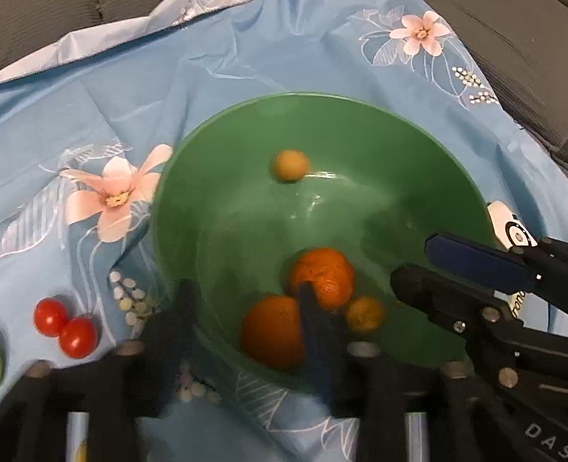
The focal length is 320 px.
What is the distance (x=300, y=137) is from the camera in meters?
0.244

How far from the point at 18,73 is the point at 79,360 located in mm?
403

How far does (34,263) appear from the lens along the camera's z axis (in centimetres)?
18.9

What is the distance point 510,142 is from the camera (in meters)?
0.368

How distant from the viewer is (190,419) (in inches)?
5.55

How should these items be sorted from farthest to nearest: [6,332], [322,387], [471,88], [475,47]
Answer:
[475,47], [471,88], [6,332], [322,387]

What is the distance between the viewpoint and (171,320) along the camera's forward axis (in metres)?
0.090

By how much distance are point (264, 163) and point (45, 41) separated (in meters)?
0.408

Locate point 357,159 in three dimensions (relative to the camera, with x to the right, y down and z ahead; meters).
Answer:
(0.063, -0.060, 0.257)

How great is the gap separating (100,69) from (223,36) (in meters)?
0.189

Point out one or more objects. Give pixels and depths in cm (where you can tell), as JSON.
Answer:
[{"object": "blue flowered cloth", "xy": [45, 121], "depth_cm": 29.1}, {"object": "grey sofa", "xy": [505, 27]}, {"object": "green bowl", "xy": [198, 183], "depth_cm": 19.8}]

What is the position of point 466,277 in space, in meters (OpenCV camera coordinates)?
(0.090, 0.024, 0.135)

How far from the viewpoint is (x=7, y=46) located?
0.849ft

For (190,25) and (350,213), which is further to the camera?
(190,25)

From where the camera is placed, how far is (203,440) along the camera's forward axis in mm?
137

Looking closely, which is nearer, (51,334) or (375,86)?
(51,334)

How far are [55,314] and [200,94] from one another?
0.894 ft

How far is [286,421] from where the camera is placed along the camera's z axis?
165mm
